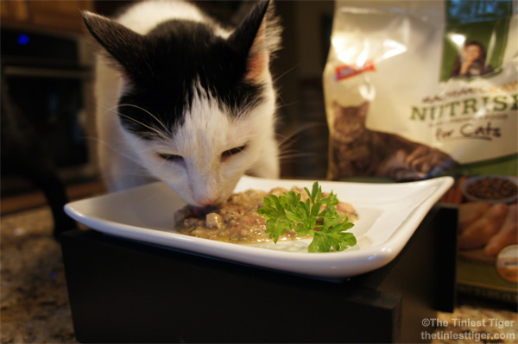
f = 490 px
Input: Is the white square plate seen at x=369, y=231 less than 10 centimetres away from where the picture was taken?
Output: no
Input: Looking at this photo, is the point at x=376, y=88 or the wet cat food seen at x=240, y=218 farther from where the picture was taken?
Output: the point at x=376, y=88
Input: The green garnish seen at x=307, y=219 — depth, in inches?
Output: around 9.7 inches
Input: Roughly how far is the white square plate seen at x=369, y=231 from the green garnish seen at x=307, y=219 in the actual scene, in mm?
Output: around 38 millimetres
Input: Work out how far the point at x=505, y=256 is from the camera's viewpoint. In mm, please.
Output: around 313 millimetres
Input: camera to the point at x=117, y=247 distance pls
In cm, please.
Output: around 26.3 centimetres
